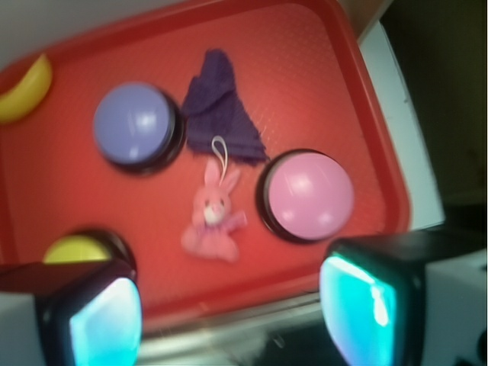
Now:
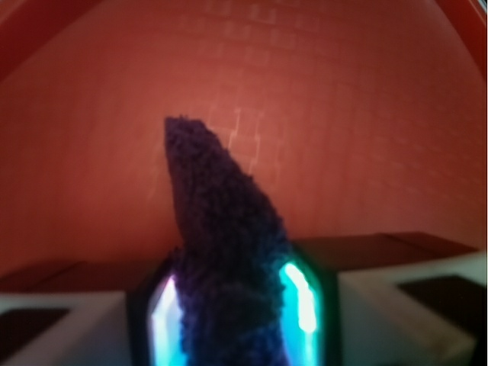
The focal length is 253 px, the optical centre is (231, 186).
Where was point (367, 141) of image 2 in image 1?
[268, 97]
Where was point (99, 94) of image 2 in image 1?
[184, 54]
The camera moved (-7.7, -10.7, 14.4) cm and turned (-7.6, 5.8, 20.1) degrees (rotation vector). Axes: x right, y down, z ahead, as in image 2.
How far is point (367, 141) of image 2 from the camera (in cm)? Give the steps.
Same point in image 1: (268, 97)
Lens distortion: small
With the camera's turn undone = (268, 97) rotated by (7.6, -5.8, -20.1) degrees = (203, 55)
Parallax in x = 203 - 367 = -164 px
Pixels from centre = 203 - 231 = -28 px
Depth = (focal length × move right - pixels from centre × move ahead) / parallax = (253 × (-7.7) - (-28) × 14.4) / (-164) = (-1948.1 - (-403.2)) / (-164) = -1544.9 / (-164) = 9.4 cm
